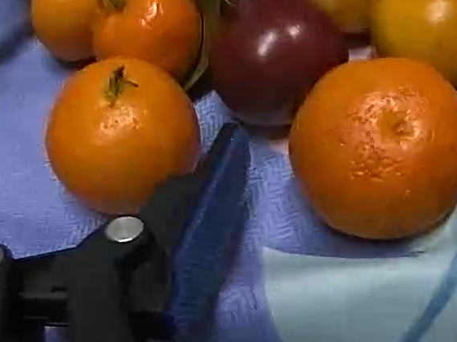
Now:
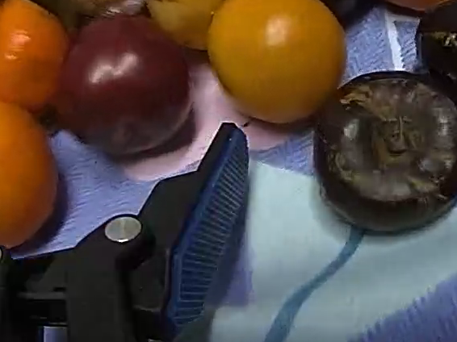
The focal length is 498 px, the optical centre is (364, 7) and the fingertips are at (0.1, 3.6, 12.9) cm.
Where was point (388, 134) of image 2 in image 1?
out of view
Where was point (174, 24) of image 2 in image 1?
[330, 4]
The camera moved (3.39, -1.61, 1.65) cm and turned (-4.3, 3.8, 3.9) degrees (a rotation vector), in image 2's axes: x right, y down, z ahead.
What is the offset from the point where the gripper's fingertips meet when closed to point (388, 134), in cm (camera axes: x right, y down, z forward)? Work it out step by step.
Match in image 1: out of view, so can't triangulate
Depth by eye: about 11.6 cm
Right of the camera = (x - centre x) * depth / focal length = (388 - 364) * 11.6 / 498 = 0.6 cm
Down from the camera = (y - centre y) * depth / focal length = (134 - 7) * 11.6 / 498 = 3.0 cm
From the fingertips = (right, down, depth) - fingertips = (0.6, 3.0, 11.6) - (0.1, 3.6, 12.9) = (0.5, -0.6, -1.3) cm
Between the fingers? yes
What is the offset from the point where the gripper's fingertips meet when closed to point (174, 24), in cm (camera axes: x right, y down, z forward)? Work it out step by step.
Match in image 1: (330, 4)
Lens distortion: too large to triangulate
Depth by eye: about 13.5 cm
Right of the camera: about -5.4 cm
Down from the camera: about 0.5 cm
From the fingertips = (right, down, depth) - fingertips = (-5.4, 0.5, 13.5) - (0.1, 3.6, 12.9) = (-5.5, -3.1, 0.6) cm
Between the fingers? no
